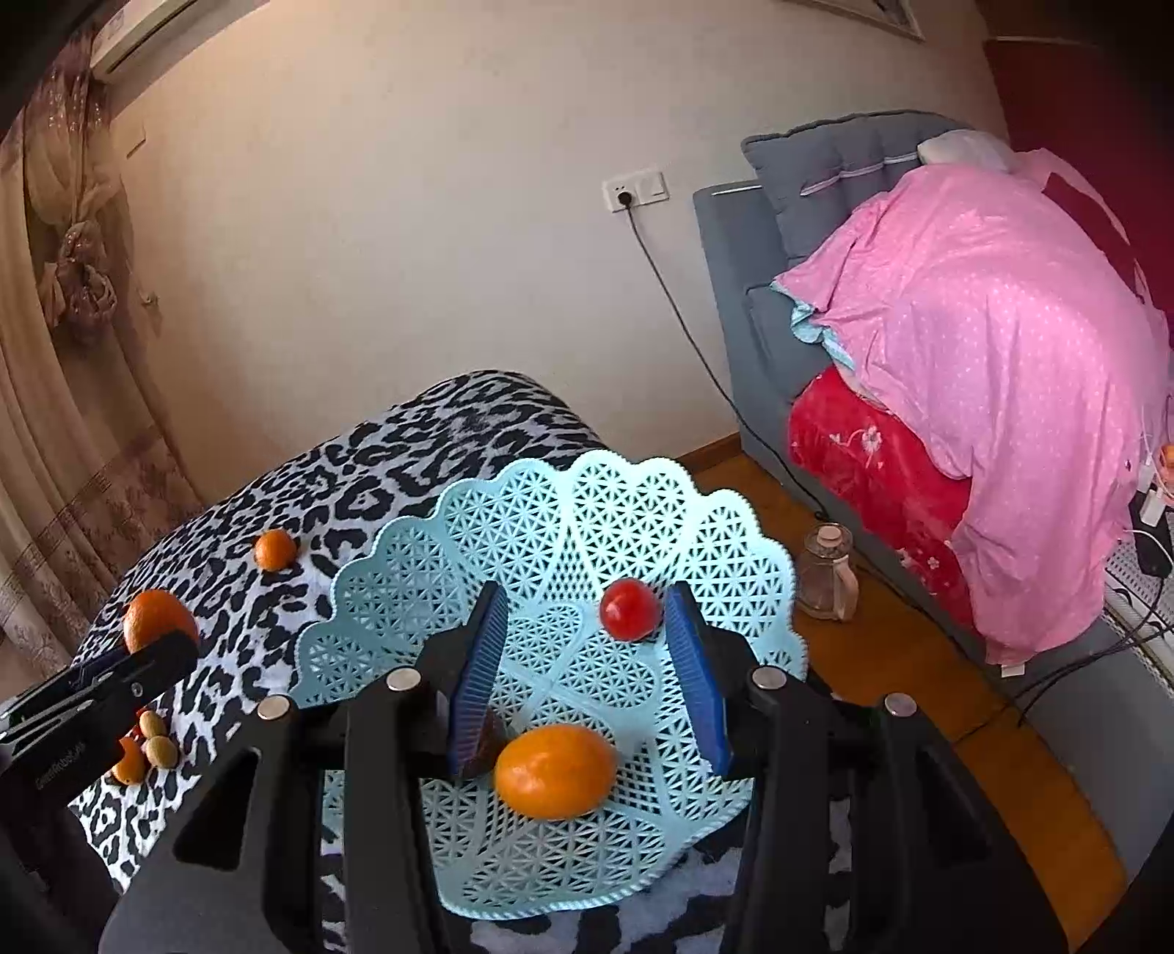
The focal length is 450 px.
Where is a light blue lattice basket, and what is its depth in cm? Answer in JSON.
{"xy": [544, 531], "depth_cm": 25.2}
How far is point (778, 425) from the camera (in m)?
1.190
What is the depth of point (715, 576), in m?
0.191
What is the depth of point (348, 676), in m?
0.182
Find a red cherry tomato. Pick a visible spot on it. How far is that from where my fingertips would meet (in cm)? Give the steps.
Where the fingertips would meet: pixel (585, 606), depth ≈ 12.9 cm
Red cherry tomato: pixel (629, 607), depth ≈ 19.3 cm
Forward = object depth - fingertip depth = 19.3 - 12.9 = 6.4 cm
Right of the fingertips ≈ 2.0 cm
Down from the fingertips ≈ 1.9 cm
Distance = √(forward² + right² + down²) = √(6.4² + 2.0² + 1.9²) = 7.0 cm
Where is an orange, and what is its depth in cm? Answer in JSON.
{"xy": [552, 773], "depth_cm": 12.9}
